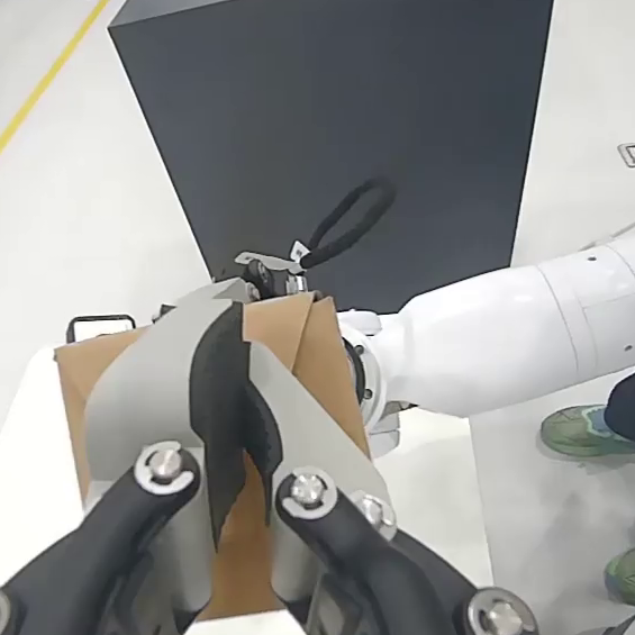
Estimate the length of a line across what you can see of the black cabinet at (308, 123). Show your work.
Real size ≈ 73.7 cm
Edge pixels: (161, 158), (544, 69)
Size in the image = √((544 − 161)² + (158 − 69)²) = 393 px
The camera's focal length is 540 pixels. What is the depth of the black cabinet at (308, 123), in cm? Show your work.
Distance from the camera = focal length × real size / size in the image = 540 × 73.7 / 393 = 101.3 cm
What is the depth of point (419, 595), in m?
0.07
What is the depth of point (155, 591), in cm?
8.4
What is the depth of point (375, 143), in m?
1.05
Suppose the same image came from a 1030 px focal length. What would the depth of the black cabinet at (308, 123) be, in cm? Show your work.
Distance from the camera = focal length × real size / size in the image = 1030 × 73.7 / 393 = 193.2 cm
